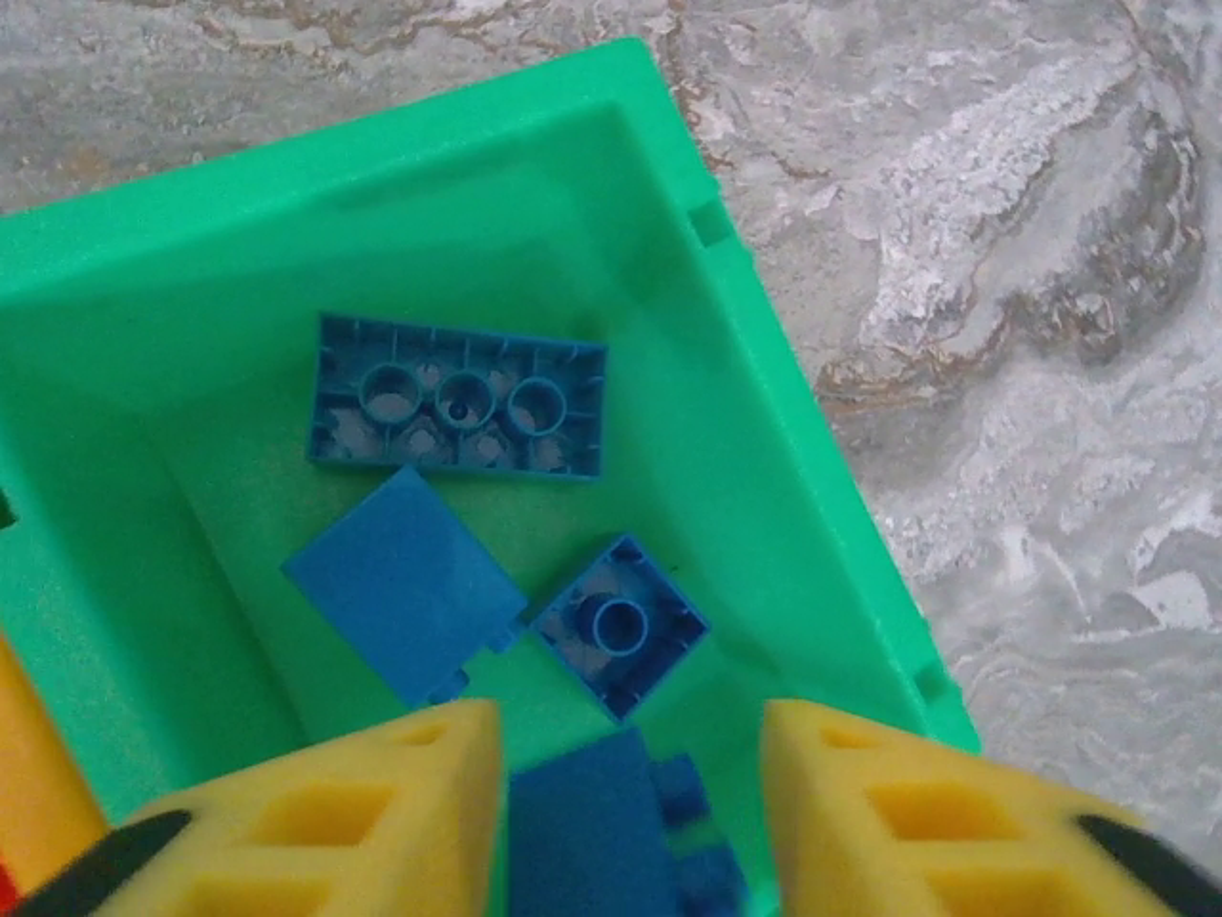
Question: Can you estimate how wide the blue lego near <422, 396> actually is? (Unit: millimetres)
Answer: Around 31 mm.

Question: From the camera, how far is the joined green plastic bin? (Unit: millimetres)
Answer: Around 140 mm.

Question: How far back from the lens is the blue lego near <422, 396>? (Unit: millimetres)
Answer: Around 162 mm.

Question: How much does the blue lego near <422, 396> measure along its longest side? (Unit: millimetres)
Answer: Around 62 mm.

